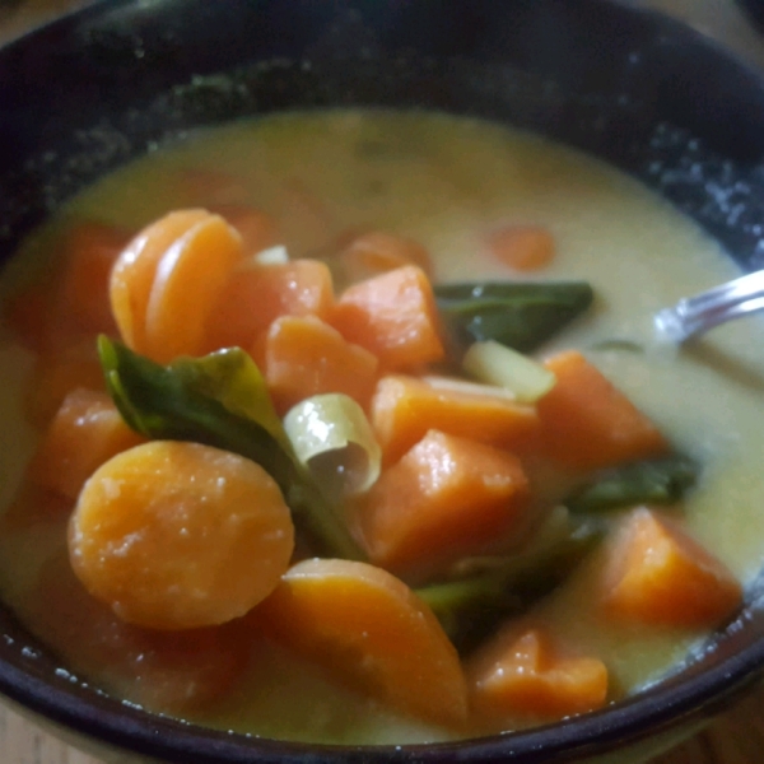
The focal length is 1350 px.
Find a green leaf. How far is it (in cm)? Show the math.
Location: (220, 425)
Opposite edges: (103, 336), (360, 553)
Span in pixels = √((360 − 103)² + (553 − 336)²) = 336 px
Physical span ≈ 5.0 cm
Distance from the camera = focal length × physical span / span in pixels = 1350 × 5.0 / 336 = 20.1 cm
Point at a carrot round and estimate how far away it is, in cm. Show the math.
Location: (181, 535)
Opposite edges: (69, 535), (290, 535)
Span in pixels = 290 − 69 = 221 px
Physical span ≈ 3.0 cm
Distance from the camera = focal length × physical span / span in pixels = 1350 × 3.0 / 221 = 18.3 cm
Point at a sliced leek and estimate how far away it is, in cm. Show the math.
Location: (335, 442)
Opposite edges: (302, 401), (369, 487)
Span in pixels = √((369 − 302)² + (487 − 401)²) = 109 px
Physical span ≈ 1.7 cm
Distance from the camera = focal length × physical span / span in pixels = 1350 × 1.7 / 109 = 21.1 cm
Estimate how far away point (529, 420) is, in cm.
21.5
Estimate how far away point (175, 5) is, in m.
0.27
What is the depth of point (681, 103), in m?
0.27
